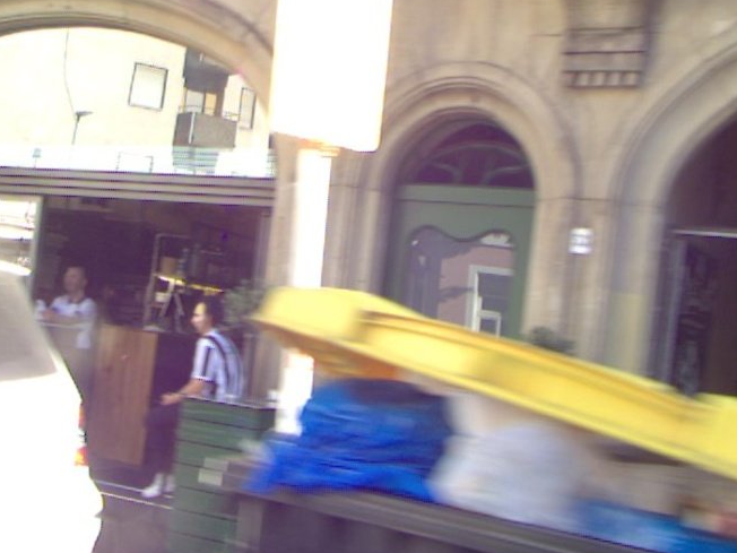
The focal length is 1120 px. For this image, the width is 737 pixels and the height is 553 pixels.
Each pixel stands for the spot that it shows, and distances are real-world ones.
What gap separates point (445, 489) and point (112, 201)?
6.52m

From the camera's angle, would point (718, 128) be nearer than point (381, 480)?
No

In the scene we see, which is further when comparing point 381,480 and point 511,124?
point 511,124

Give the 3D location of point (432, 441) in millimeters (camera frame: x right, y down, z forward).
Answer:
(126, 330, 2328)

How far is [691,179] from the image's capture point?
819 cm

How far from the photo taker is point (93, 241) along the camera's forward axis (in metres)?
13.5

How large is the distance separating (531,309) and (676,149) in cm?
117

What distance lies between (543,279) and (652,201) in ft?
2.40

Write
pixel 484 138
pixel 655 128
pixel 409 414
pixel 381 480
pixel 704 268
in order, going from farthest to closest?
pixel 484 138
pixel 704 268
pixel 655 128
pixel 409 414
pixel 381 480

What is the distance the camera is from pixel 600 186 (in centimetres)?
667

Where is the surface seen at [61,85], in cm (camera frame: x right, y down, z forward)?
(-352, -211, 1260)

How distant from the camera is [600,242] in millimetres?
6623

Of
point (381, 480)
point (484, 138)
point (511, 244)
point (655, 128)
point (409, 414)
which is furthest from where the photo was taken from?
point (484, 138)

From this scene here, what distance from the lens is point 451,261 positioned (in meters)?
7.34

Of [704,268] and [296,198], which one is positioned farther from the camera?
[704,268]

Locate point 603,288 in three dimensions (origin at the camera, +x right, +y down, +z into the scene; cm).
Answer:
(131, 8, 663)

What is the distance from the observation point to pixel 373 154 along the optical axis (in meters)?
3.47

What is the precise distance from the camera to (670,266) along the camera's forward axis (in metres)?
7.36

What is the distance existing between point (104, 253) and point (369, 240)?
723 cm

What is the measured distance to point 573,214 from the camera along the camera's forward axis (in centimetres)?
670

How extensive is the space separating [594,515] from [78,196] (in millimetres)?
6760

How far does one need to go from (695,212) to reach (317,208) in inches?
115

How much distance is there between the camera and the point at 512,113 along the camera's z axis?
7000mm
